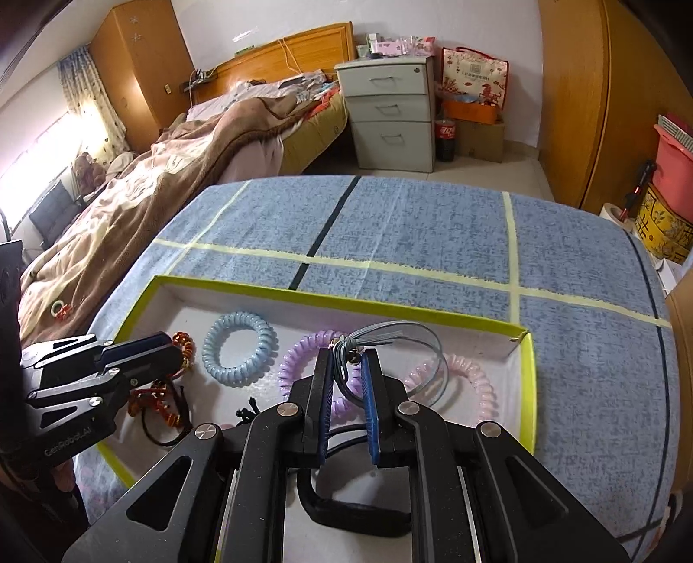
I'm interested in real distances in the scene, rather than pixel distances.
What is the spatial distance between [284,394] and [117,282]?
1.711ft

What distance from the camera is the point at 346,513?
0.278ft

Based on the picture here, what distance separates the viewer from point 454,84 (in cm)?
95.0

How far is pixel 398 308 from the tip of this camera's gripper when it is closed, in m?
0.04

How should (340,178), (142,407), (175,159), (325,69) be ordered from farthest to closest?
1. (325,69)
2. (175,159)
3. (340,178)
4. (142,407)

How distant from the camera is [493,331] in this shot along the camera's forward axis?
115mm

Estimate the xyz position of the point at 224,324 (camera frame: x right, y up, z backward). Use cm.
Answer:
(-8.5, -2.4, -17.6)

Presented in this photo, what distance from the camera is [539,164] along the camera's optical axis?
1109 mm

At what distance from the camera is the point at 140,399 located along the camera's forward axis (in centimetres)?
13.9

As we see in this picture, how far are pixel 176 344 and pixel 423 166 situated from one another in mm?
1279

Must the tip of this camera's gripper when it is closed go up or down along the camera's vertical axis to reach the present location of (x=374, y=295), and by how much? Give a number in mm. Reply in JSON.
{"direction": "up", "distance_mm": 34}

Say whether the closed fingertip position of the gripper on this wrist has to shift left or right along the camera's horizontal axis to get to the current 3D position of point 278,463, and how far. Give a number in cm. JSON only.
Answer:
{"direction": "left", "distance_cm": 1.8}

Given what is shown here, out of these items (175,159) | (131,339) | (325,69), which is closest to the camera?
(131,339)

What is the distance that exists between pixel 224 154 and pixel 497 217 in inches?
26.22

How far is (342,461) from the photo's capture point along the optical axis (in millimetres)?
114

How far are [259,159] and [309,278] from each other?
0.65 meters

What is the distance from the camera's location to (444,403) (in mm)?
122

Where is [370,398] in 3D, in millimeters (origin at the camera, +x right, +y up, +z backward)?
(9, -36, -85)

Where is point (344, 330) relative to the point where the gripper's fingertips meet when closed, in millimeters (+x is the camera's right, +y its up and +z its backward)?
(-1, 14, -23)

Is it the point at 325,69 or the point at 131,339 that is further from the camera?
the point at 325,69

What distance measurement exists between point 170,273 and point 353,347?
22.6 centimetres

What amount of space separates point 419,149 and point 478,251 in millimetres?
1136

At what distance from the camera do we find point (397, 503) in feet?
0.31

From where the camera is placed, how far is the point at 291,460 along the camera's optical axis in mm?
65

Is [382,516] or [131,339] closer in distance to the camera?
[382,516]

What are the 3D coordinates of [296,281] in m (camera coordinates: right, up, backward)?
(-0.036, 0.007, -0.197)
